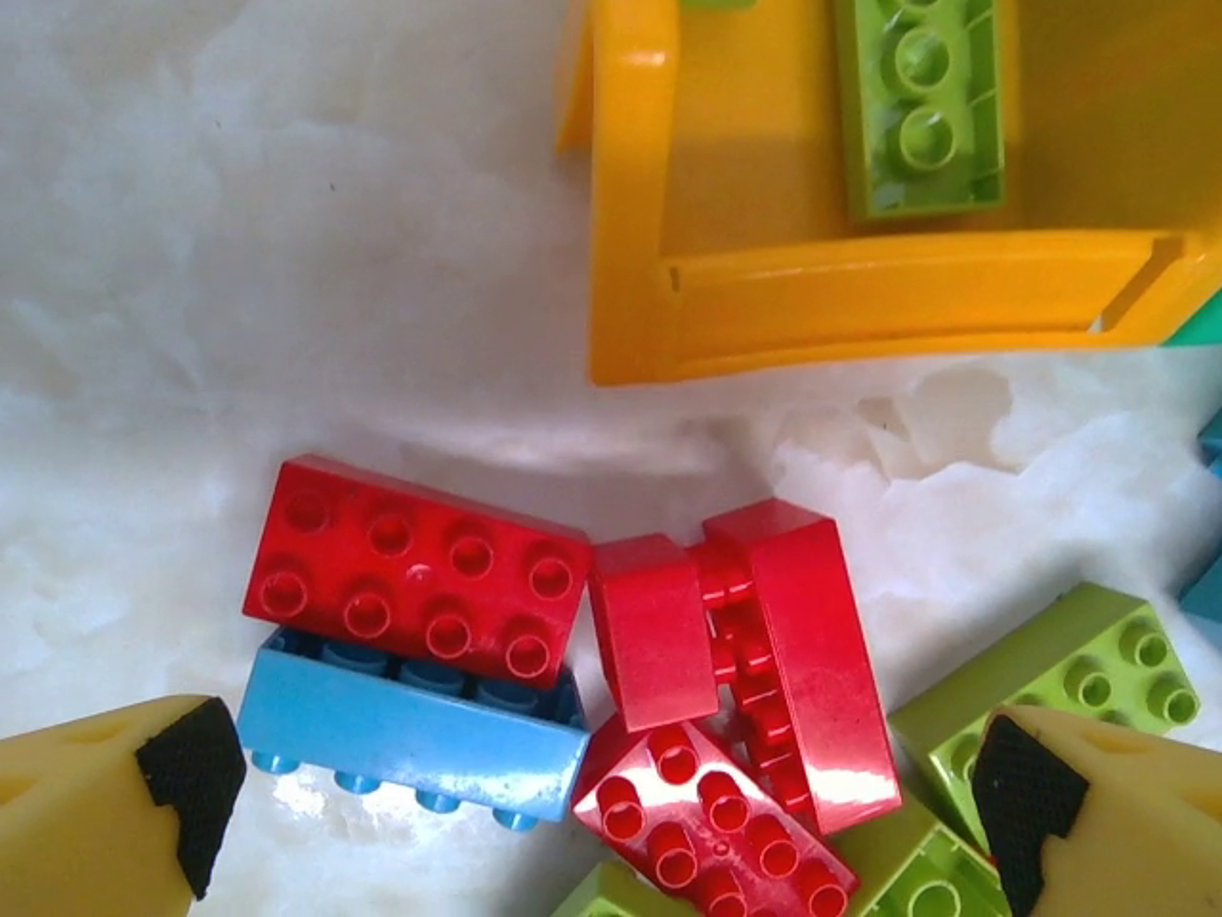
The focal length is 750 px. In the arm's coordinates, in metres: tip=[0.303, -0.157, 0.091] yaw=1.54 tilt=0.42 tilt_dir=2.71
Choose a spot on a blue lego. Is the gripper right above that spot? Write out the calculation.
Blue lego: pixel (411, 736)
Going straight down, the gripper lands at: (551, 613)
Offset right in the picture ≈ -0.027 m
Offset up in the picture ≈ -0.020 m
Picture right, in the arm's axes = (cos(yaw), sin(yaw)) = (cos(1.54), sin(1.54)) = (0.031, 1.000)
Picture up, in the arm's axes = (-sin(yaw), cos(yaw)) = (-1.000, 0.031)
Move = offset right * picture right + offset up * picture up = -0.027 * (0.031, 1.000) + (-0.020) * (-1.000, 0.031) = (0.019, -0.028) m
Goal = tip + move = (0.303, -0.157) + (0.019, -0.028) = (0.322, -0.185) m
Length of the move = sqrt(0.019^2 + (-0.028)^2) = 0.034 m
Lined up (within 0.02 m)? 0.034 >= 0.02, so no
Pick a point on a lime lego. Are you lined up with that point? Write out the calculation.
Lime lego: pixel (917, 106)
Going straight down, the gripper lands at: (551, 613)
Offset right in the picture ≈ 0.080 m
Offset up in the picture ≈ 0.108 m
Picture right, in the arm's axes = (cos(yaw), sin(yaw)) = (cos(1.54), sin(1.54)) = (0.031, 1.000)
Picture up, in the arm's axes = (-sin(yaw), cos(yaw)) = (-1.000, 0.031)
Move = offset right * picture right + offset up * picture up = 0.080 * (0.031, 1.000) + 0.108 * (-1.000, 0.031) = (-0.106, 0.083) m
Goal = tip + move = (0.303, -0.157) + (-0.106, 0.083) = (0.197, -0.074) m
Length of the move = sqrt((-0.106)^2 + 0.083^2) = 0.135 m
Lined up (within 0.02 m)? 0.135 >= 0.02, so no
